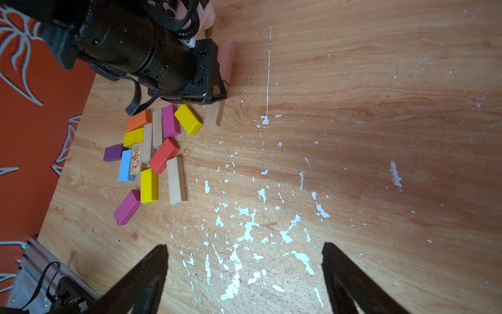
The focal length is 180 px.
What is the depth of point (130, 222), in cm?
34.4
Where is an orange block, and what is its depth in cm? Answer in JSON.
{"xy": [142, 119], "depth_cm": 38.1}
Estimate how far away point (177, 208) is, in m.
0.310
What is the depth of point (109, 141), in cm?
43.3
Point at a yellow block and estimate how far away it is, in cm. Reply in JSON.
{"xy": [190, 123], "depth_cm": 32.3}
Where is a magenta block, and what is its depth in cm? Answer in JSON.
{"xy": [131, 203], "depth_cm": 33.6}
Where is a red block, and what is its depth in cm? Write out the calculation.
Pixel: (168, 151)
Endpoints: (152, 170), (174, 142)
Apparent size = sqrt((174 - 152)^2 + (170 - 142)^2) = 36 px
True size: about 6.6 cm
Distance from the camera = focal length * true size / apparent size = 180 * 6.6 / 36 = 33.0 cm
